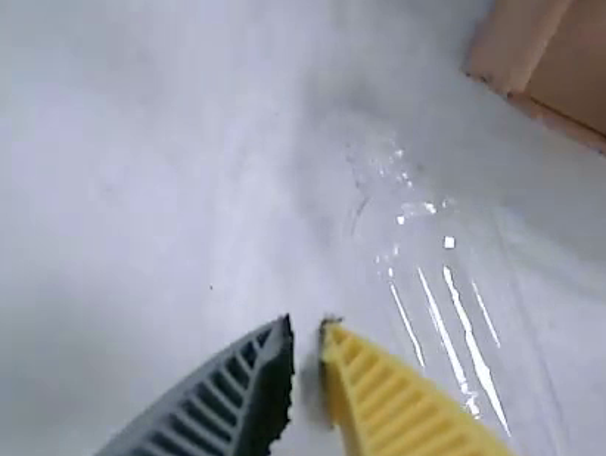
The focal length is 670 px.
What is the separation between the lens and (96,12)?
0.563 ft

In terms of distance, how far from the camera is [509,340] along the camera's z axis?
20.6cm

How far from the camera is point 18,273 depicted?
20.2cm

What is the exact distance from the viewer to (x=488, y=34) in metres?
0.168

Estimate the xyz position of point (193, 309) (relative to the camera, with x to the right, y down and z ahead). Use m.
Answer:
(-0.033, 0.025, 0.205)

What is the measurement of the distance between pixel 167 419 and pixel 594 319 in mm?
150

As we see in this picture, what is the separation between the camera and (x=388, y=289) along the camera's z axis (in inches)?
7.86

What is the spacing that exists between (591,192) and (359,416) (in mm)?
113

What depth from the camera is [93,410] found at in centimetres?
22.2

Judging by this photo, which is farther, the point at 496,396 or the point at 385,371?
the point at 496,396

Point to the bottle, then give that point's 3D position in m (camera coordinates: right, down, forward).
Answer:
[460, 341], at (0.049, 0.035, 0.206)

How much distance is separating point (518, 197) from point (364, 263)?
0.157 feet

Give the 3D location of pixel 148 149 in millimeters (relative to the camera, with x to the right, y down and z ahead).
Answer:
(-42, -21, 185)

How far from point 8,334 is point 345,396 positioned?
13.7 centimetres

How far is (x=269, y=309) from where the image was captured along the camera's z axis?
0.203 metres

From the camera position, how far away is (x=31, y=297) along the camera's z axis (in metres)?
0.205

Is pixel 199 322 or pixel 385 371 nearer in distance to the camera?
pixel 385 371
